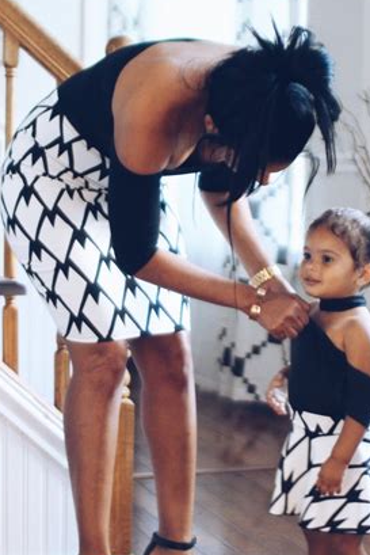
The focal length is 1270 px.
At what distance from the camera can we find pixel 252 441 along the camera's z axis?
4.61 m

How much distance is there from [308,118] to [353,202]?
273cm

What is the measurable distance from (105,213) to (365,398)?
1.97ft

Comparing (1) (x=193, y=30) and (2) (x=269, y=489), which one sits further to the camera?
(1) (x=193, y=30)

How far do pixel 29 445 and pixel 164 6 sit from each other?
4.05 meters

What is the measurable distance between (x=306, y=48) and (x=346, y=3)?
9.06ft

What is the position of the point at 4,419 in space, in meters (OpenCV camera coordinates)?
(-0.39, 0.31, 2.73)

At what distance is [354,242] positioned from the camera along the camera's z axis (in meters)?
2.28

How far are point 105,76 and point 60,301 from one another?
0.43m

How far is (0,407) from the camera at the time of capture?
2.73 metres

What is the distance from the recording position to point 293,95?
75.8 inches

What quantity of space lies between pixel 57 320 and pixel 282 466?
51 cm

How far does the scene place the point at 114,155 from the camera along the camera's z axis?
208 cm

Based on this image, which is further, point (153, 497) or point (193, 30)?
point (193, 30)

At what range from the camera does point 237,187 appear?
6.39ft

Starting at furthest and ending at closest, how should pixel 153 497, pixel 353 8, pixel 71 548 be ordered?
pixel 353 8 → pixel 153 497 → pixel 71 548

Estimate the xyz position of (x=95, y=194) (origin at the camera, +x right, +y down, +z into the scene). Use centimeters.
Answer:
(-17, -16, 239)

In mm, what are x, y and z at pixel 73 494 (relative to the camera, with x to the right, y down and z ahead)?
(-211, 412, 2417)

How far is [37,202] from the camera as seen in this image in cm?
236

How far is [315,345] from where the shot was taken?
2.32 metres

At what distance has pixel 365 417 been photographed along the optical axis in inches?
88.3

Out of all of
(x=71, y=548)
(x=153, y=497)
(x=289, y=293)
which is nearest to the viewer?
(x=289, y=293)
